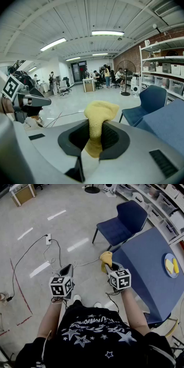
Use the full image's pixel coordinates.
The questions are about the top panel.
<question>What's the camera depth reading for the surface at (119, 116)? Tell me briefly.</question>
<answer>About 1.18 meters.</answer>
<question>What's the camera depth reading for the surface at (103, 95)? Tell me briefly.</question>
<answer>About 2.47 meters.</answer>
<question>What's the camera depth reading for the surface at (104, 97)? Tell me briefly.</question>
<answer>About 2.33 meters.</answer>
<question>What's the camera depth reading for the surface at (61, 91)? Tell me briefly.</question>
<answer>About 3.91 meters.</answer>
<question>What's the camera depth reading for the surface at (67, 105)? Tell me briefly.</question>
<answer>About 2.12 meters.</answer>
